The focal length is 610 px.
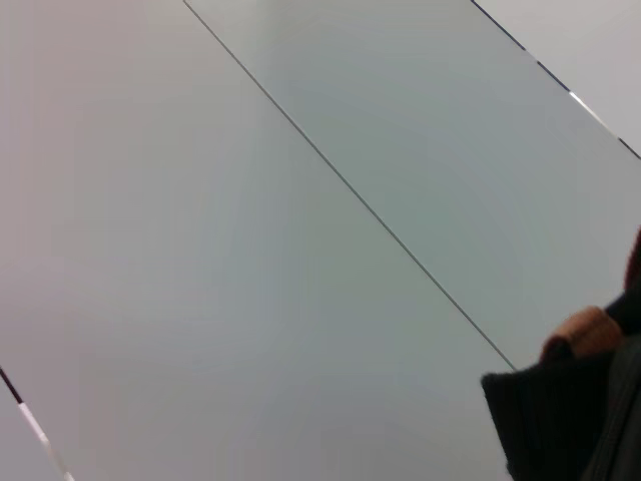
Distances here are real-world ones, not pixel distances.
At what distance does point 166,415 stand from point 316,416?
12.9cm

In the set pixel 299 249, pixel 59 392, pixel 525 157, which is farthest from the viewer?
pixel 525 157

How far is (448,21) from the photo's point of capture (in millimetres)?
826

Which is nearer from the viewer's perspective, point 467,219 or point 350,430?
point 350,430

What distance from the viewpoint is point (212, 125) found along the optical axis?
0.655 m

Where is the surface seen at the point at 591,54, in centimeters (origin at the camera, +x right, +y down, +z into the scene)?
(35.7, -24.3, 79.3)

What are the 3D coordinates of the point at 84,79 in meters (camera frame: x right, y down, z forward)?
(-0.237, -0.170, 0.638)

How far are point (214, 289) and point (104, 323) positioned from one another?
3.95 inches

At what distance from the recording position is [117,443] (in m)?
0.488

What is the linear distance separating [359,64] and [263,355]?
390mm

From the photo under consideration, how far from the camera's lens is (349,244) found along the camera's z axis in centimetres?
63.1

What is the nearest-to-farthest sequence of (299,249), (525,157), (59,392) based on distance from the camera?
1. (59,392)
2. (299,249)
3. (525,157)

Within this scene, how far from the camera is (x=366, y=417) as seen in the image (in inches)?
21.72

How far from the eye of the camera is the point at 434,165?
2.317 ft

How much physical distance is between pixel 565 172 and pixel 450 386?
1.076ft

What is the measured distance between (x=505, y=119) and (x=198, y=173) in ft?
1.291

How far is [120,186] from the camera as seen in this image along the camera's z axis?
593mm

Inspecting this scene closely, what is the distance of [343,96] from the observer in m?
0.721

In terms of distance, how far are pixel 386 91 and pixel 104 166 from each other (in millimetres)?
343

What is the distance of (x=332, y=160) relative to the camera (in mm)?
674

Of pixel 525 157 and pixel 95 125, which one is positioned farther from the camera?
pixel 525 157

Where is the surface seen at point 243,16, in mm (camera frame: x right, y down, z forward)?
(-84, -273, 740)

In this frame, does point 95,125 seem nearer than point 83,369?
No
